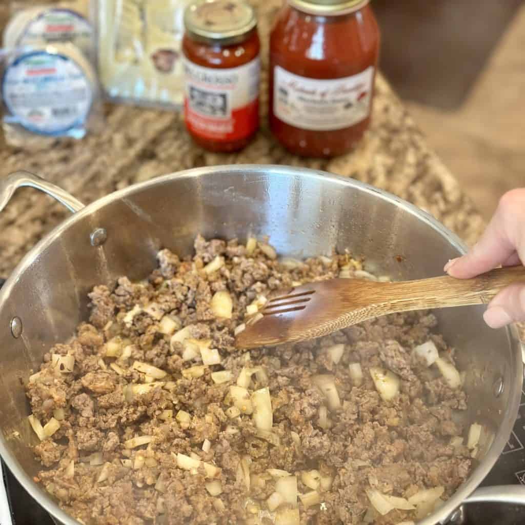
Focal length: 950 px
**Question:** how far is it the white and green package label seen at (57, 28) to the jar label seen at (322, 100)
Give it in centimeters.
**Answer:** Around 30.7 cm

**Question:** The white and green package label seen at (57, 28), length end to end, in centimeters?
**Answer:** Around 7.5 cm

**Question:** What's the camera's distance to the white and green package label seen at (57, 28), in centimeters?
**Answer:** Around 100.9 cm

